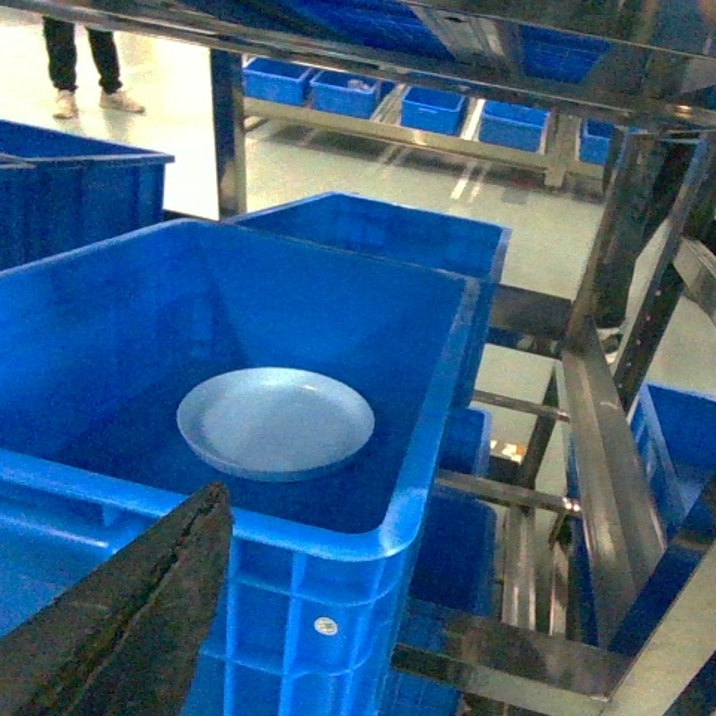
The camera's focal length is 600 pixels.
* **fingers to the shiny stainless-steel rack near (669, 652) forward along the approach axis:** 14.0cm
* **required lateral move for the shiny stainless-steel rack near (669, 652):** Right
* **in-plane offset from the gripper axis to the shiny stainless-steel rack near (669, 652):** Right: 13.1cm, down: 24.2cm
